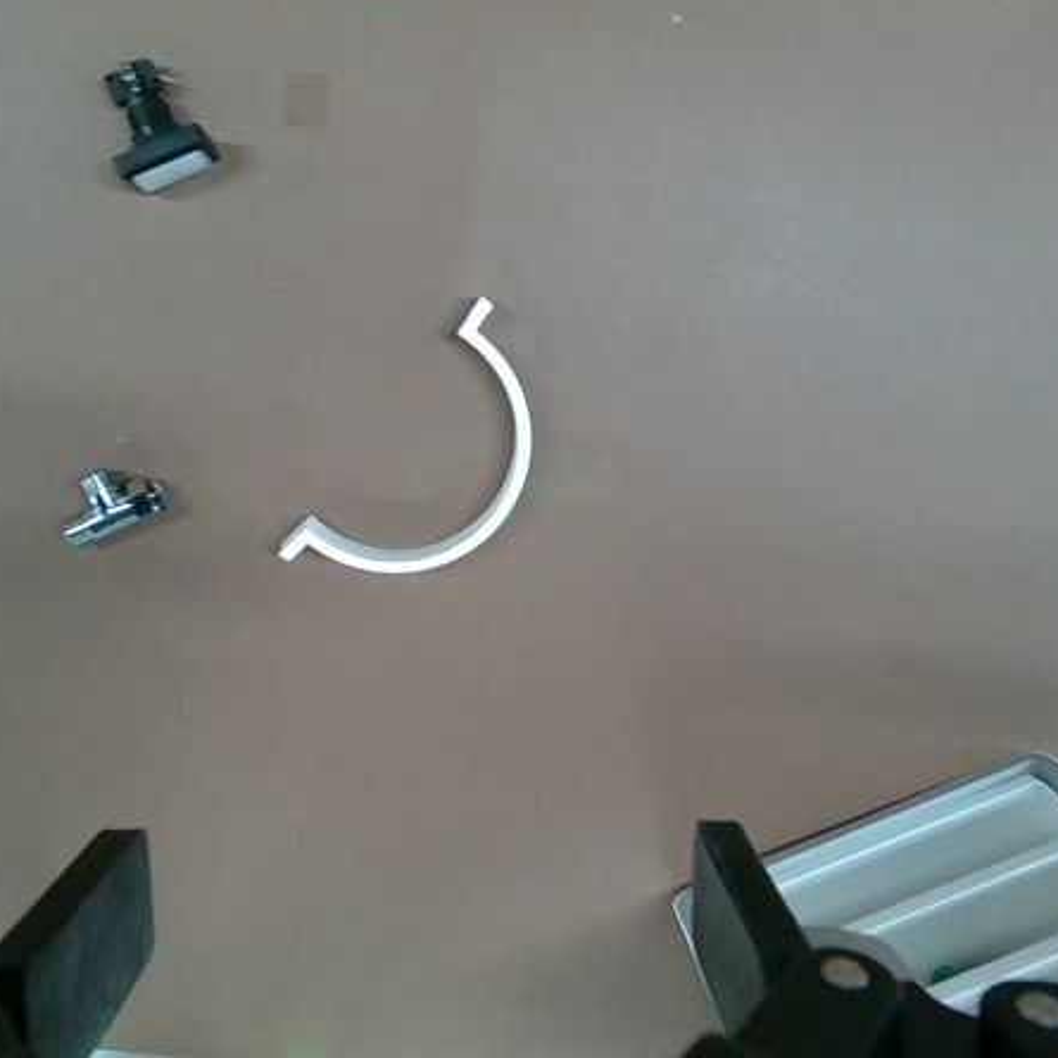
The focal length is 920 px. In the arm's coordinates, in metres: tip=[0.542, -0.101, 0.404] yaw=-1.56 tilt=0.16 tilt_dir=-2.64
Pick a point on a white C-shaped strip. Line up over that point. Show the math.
White C-shaped strip: at (312, 533)
Spot straight below the gripper: (416, 449)
Error right in the picture ≈ -0.065 m
Error up in the picture ≈ -0.047 m
Picture right, in the arm's axes = (cos(yaw), sin(yaw)) = (cos(-1.56), sin(-1.56)) = (0.011, -1.000)
Picture up, in the arm's axes = (-sin(yaw), cos(yaw)) = (1.000, 0.011)
Move = error right × picture right + error up × picture up = -0.065 × (0.011, -1.000) + (-0.047) × (1.000, 0.011) = (-0.048, 0.064) m
Target = tip + move = (0.542, -0.101) + (-0.048, 0.064) = (0.494, -0.037) m
Length of the move = √((-0.048)² + 0.064²) = 0.080 m
Lined up before the move (within 0.02 m)? 0.080 ≥ 0.02, so no
